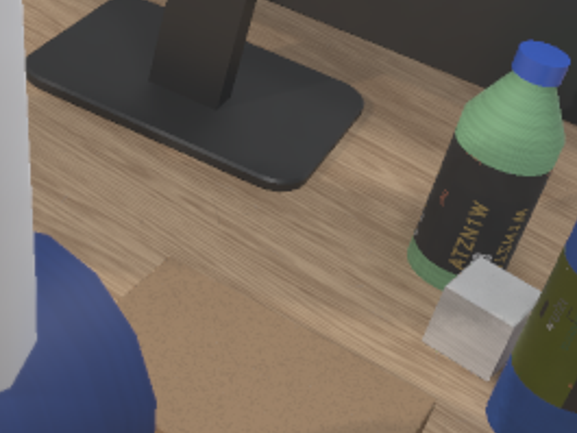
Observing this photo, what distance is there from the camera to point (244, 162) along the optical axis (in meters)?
0.846

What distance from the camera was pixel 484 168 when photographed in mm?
753

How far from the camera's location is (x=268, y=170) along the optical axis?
845mm

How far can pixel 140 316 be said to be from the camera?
0.647 metres

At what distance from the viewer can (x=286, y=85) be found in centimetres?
94.6

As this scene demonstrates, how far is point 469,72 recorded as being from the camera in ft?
2.753

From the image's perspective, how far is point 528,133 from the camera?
0.741 metres
